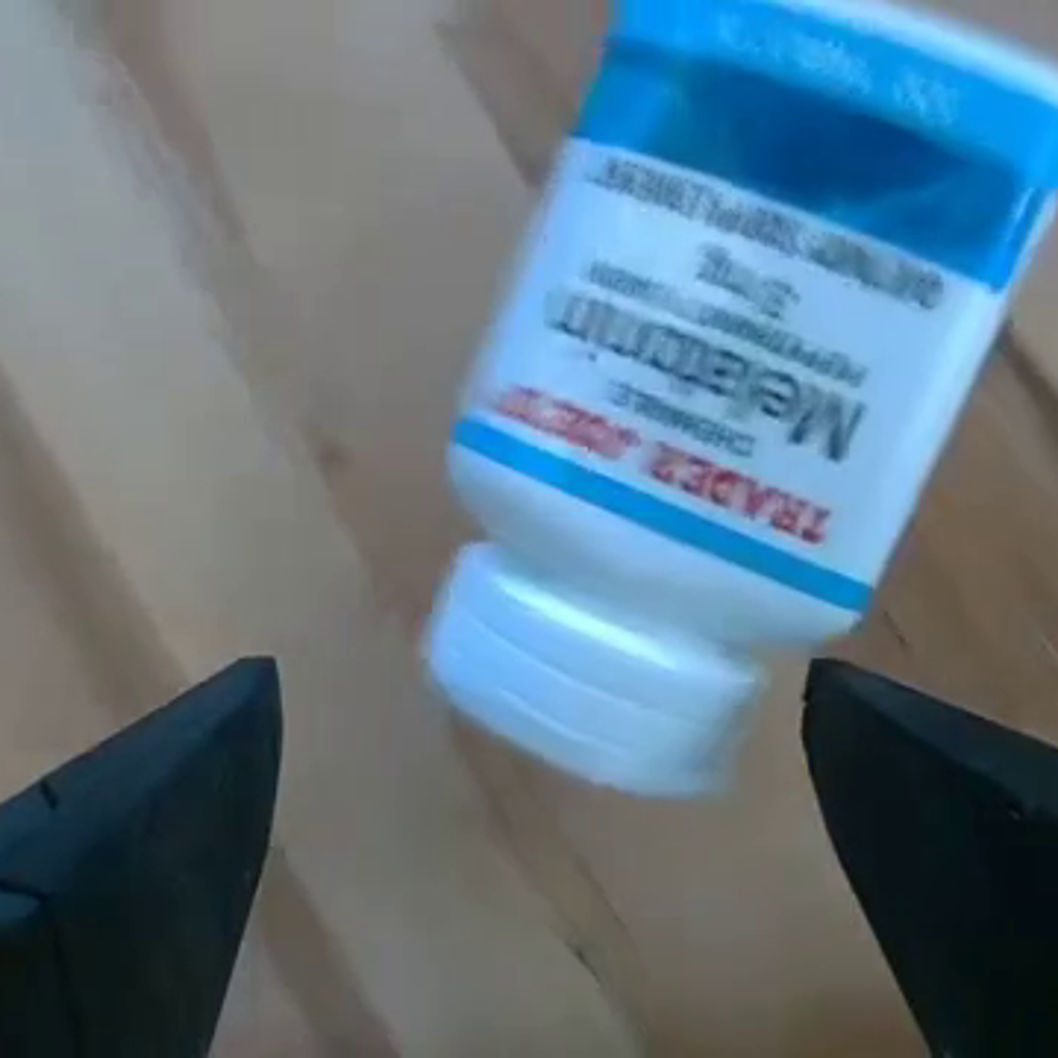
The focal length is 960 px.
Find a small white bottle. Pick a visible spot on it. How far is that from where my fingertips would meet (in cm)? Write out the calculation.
Where the fingertips would meet: pixel (567, 686), depth: about 10.9 cm
Small white bottle: pixel (806, 180), depth: about 9.3 cm
Forward = object depth - fingertip depth = 9.3 - 10.9 = -1.6 cm
Right of the fingertips: about 2.2 cm
Down from the fingertips: about -5.2 cm
Total distance = sqrt(forward^2 + right^2 + down^2) = sqrt((-1.6)^2 + 2.2^2 + (-5.2)^2) = 5.9 cm
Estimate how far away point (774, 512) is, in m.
0.097
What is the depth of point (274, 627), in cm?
15.9
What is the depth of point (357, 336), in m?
0.152
